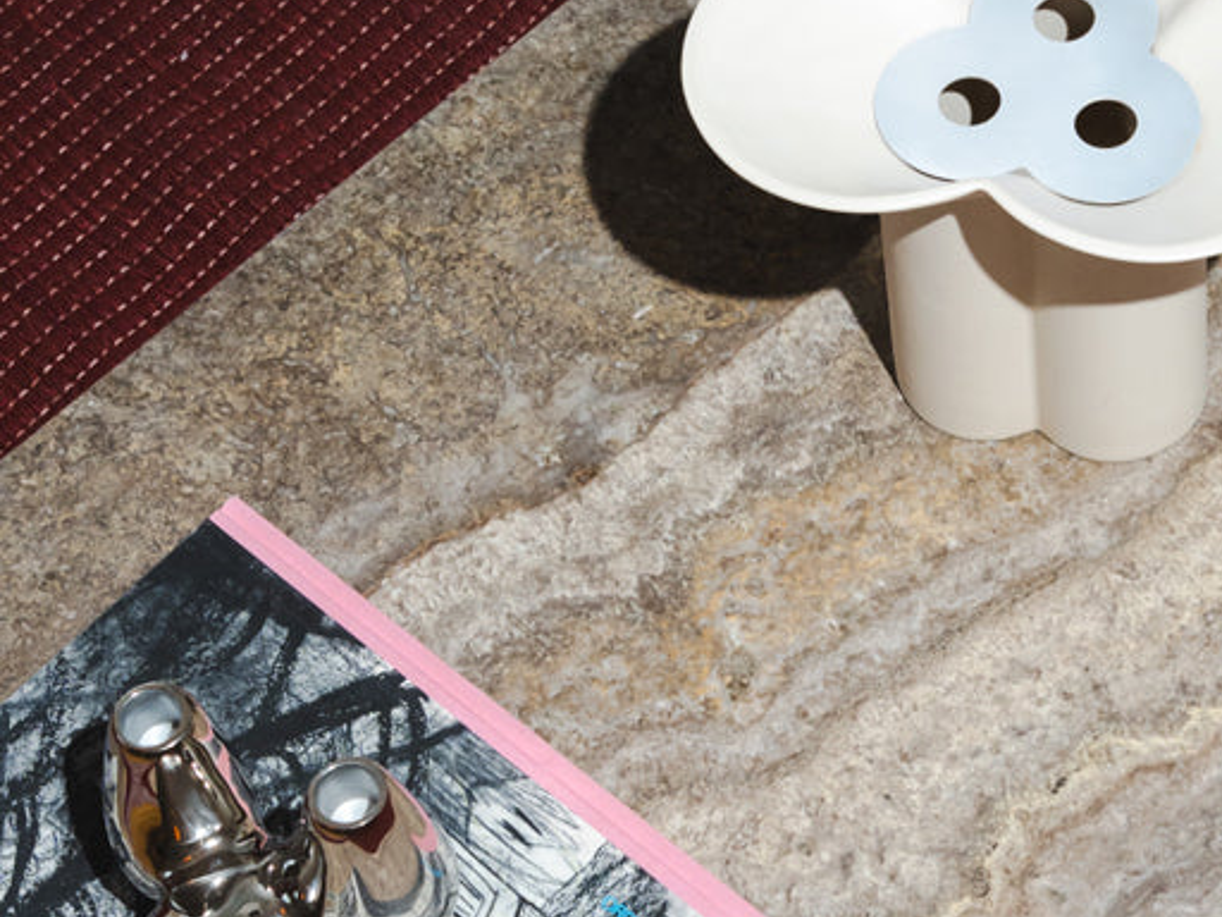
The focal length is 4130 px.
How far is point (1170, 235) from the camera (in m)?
1.61
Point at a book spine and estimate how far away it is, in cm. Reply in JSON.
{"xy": [509, 736], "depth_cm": 172.3}
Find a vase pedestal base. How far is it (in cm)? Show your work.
Position in the image: (1041, 333)
Edges: (889, 280), (1204, 390)
Apparent span = √((1204 − 889)² + (390 − 280)²) = 334 px
Real span ≈ 14.0 cm
Depth = focal length × real span / apparent span = 4130 × 14.0 / 334 = 173.1 cm
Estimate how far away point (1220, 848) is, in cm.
172.5
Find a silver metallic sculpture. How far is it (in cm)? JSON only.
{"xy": [258, 875], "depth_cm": 157.7}
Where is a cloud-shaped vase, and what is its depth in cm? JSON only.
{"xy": [1008, 232], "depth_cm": 168.2}
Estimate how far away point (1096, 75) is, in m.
1.65
